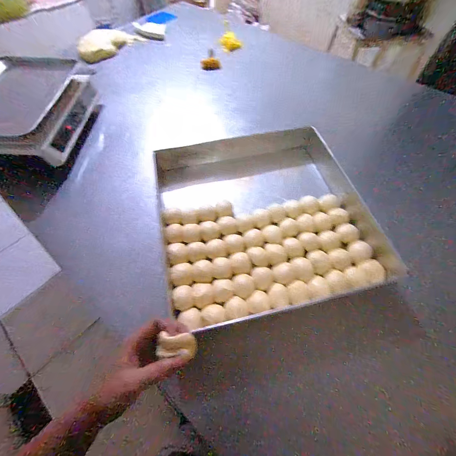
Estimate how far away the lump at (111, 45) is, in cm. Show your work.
Endpoints: (80, 58), (142, 36)
Actual size ≈ 24.7 cm
Size in pixels = √((142 - 80)² + (58 - 36)²) = 66 px
Focal length ≈ 230 px
Depth = focal length · actual size / size in pixels = 230 · 24.7 / 66 = 86.1 cm
